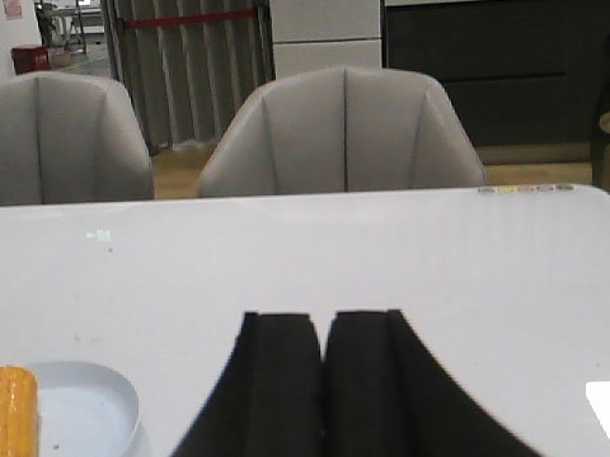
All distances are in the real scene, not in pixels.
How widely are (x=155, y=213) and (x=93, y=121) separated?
408mm

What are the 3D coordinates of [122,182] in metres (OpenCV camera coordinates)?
(-0.342, -0.088, 1.179)

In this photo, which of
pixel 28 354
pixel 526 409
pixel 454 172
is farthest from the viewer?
pixel 454 172

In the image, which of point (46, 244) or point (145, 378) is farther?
point (46, 244)

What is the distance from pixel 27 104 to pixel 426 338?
1018 mm

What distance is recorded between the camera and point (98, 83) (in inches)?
49.56

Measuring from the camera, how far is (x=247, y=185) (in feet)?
3.544

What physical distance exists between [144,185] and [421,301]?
2.244ft

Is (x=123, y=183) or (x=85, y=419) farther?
(x=123, y=183)

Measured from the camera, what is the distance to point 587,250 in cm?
72.0

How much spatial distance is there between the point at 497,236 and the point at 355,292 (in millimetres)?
223

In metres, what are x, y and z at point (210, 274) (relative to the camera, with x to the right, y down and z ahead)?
(-0.108, 0.053, 0.722)

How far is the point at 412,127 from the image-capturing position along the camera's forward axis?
1.058 m

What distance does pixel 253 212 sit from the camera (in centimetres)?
90.2

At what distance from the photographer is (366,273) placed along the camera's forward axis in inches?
27.58

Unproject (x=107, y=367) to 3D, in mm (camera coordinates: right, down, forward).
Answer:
(-163, 114, 530)

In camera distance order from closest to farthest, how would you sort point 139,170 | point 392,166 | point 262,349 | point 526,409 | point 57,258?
point 262,349 → point 526,409 → point 57,258 → point 392,166 → point 139,170

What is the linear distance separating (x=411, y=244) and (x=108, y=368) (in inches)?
15.26

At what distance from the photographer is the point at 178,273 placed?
73.1cm

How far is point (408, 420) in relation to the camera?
94mm

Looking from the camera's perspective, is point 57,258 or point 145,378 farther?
point 57,258

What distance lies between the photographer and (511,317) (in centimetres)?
59.4

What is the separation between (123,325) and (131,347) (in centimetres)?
4.4
